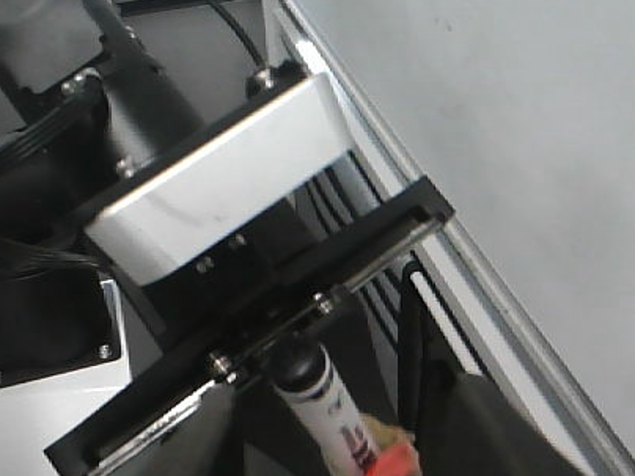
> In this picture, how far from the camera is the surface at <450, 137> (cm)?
50.0 centimetres
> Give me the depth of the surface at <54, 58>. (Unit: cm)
26.2 centimetres
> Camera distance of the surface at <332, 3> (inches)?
28.7 inches
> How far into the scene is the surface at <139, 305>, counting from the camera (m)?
0.260 metres
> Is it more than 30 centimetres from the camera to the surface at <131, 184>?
nope
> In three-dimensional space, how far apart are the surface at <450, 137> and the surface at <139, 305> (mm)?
295 millimetres
